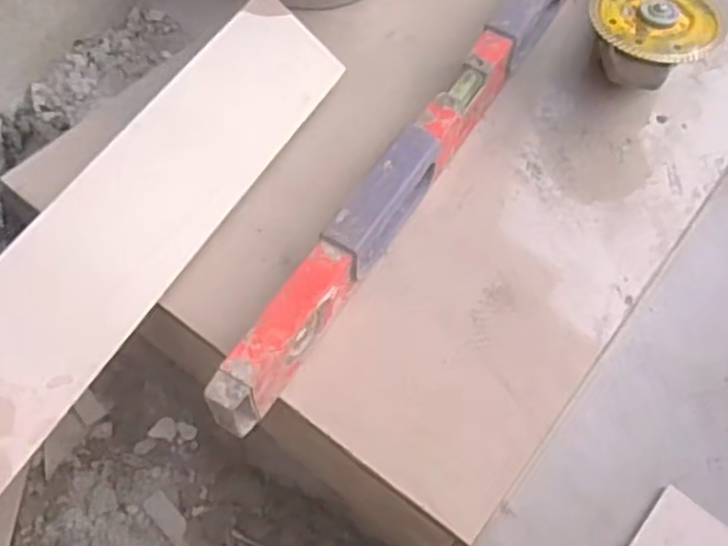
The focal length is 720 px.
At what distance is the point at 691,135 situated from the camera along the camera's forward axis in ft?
1.930

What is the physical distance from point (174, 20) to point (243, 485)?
407mm

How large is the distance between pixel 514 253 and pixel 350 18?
276mm

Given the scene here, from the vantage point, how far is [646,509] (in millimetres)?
523

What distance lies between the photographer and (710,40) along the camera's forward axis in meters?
0.526

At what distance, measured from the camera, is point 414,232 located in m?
0.534

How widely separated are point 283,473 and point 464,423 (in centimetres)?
16.7

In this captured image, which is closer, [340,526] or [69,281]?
[69,281]

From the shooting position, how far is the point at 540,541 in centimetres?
51.0

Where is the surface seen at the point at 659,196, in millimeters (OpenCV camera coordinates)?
(231, -59, 554)

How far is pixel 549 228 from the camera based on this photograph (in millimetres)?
536

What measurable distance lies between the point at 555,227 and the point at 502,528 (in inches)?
8.81

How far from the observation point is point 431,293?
506mm

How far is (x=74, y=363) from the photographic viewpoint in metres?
0.442

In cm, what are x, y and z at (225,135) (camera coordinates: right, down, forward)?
(-10.0, -10.0, 52.6)

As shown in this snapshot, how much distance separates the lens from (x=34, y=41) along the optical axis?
57.3cm

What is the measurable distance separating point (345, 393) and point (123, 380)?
24.7 centimetres

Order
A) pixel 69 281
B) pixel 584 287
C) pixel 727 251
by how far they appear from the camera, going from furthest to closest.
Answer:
pixel 727 251
pixel 584 287
pixel 69 281

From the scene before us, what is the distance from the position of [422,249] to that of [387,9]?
0.850ft

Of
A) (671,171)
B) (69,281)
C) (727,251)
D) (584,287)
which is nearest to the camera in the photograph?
(69,281)

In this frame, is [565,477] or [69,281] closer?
[69,281]

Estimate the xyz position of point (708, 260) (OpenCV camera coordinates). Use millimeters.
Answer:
(310, -11, 638)
